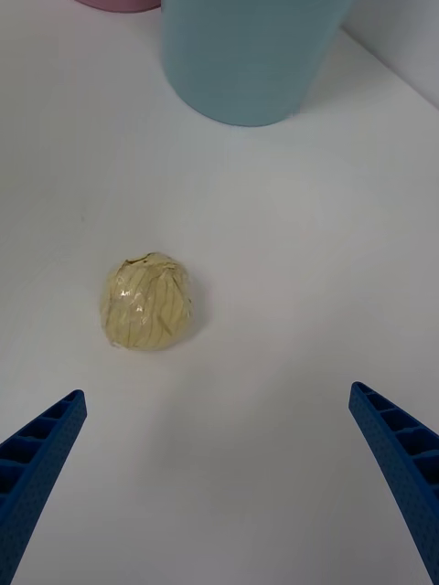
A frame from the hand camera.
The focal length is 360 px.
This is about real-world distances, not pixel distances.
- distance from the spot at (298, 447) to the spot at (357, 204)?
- 8.7 inches
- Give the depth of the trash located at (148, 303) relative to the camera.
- 8.6 inches
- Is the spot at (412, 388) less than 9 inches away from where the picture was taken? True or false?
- false
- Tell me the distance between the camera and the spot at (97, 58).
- 13.1 inches
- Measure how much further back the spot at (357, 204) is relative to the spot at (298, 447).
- 2.6 inches
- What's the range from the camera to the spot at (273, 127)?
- 13.5 inches
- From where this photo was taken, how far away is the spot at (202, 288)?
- 11.4 inches
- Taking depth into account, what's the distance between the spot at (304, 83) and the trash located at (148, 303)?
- 9.5 inches
